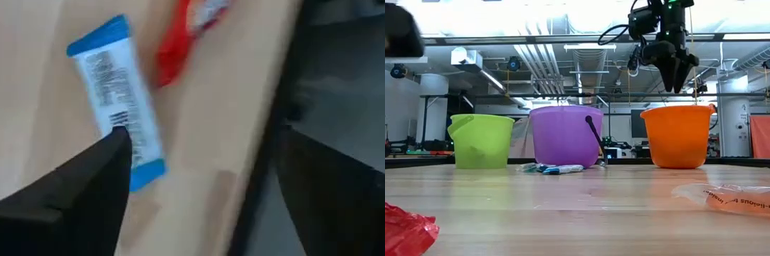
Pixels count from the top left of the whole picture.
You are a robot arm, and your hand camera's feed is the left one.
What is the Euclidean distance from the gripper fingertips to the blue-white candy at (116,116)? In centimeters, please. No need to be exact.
The fingertips are 8 cm from the blue-white candy at (116,116).
